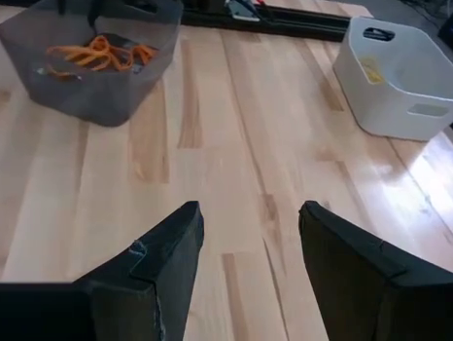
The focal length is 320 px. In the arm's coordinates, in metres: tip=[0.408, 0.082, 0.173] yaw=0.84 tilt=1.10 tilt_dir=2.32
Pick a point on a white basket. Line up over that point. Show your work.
White basket: at (400, 107)
Where the gripper would land: below the picture
Error right in the picture ≈ 0.238 m
Error up in the picture ≈ 0.263 m
Picture right, in the arm's axes = (cos(yaw), sin(yaw)) = (cos(0.84), sin(0.84)) = (0.667, 0.745)
Picture up, in the arm's axes = (-sin(yaw), cos(yaw)) = (-0.745, 0.667)
Move = error right × picture right + error up × picture up = 0.238 × (0.667, 0.745) + 0.263 × (-0.745, 0.667) = (-0.037, 0.353) m
New position = tip + move = (0.408, 0.082) + (-0.037, 0.353) = (0.371, 0.435) m
Distance to move = √((-0.037)² + 0.353²) = 0.355 m
Lined up already (within 0.02 m)? 0.355 ≥ 0.02, so no
